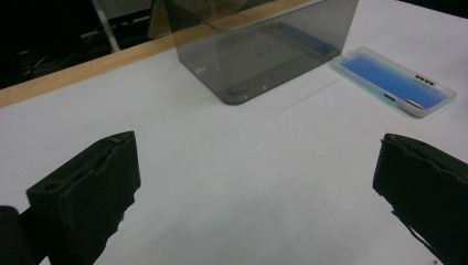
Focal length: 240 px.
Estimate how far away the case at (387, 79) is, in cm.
31.5
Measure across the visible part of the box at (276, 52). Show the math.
Actual span ≈ 24.6 cm
Edges: (178, 52), (340, 52)
Span in pixels = 340 - 178 = 162 px
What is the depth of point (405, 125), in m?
0.27
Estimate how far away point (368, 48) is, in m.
0.39
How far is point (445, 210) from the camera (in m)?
0.06
